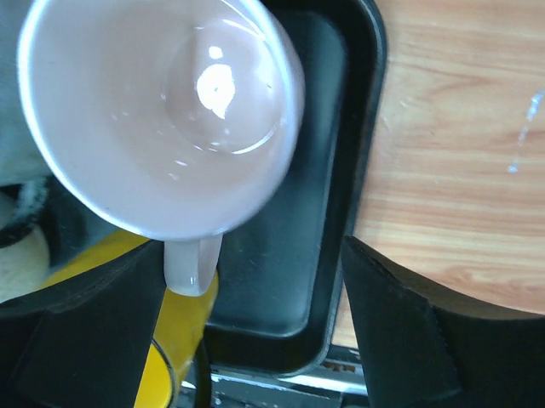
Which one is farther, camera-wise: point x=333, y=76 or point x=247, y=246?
Point x=247, y=246
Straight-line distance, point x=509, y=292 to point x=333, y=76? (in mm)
Approx. 173 mm
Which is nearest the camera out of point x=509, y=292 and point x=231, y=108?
Point x=231, y=108
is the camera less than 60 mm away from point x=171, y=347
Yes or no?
No
